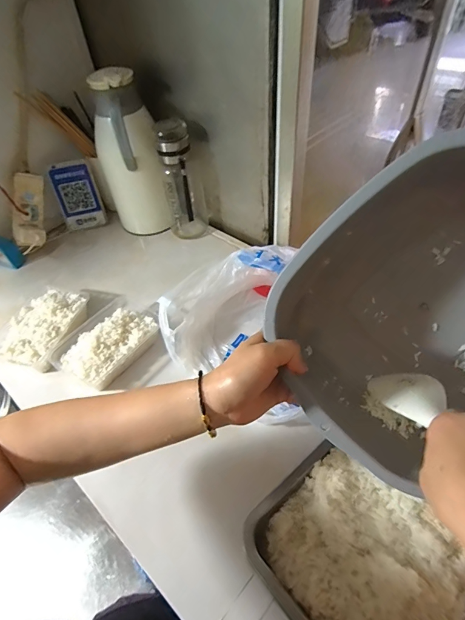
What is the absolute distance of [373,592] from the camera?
336 millimetres

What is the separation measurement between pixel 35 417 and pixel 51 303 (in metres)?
0.345

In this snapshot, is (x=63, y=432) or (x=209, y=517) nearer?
(x=63, y=432)

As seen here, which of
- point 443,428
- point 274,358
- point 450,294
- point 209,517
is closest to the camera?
point 443,428

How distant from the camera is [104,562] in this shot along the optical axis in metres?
0.626

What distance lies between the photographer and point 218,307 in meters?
0.645

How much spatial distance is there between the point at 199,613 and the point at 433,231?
46.4 cm

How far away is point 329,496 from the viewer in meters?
0.387

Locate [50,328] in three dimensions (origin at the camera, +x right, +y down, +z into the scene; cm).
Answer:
(-30.2, 3.1, 60.2)

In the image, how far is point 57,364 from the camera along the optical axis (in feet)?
1.883

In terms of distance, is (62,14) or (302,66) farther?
(62,14)

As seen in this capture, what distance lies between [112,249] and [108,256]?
1.9cm

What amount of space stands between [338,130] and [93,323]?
2.320 ft

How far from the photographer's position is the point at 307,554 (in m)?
0.379

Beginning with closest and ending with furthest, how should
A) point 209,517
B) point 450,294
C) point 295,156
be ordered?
point 450,294, point 209,517, point 295,156

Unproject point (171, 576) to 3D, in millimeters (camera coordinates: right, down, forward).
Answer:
(-70, 305, 415)

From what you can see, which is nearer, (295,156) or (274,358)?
(274,358)

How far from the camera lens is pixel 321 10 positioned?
0.483m

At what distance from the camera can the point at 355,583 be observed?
346 mm

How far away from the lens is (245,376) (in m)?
0.296

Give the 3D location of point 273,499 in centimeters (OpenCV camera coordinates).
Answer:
(4.6, 21.2, 40.5)

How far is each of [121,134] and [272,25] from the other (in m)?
0.311

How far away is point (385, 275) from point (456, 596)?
0.305 m
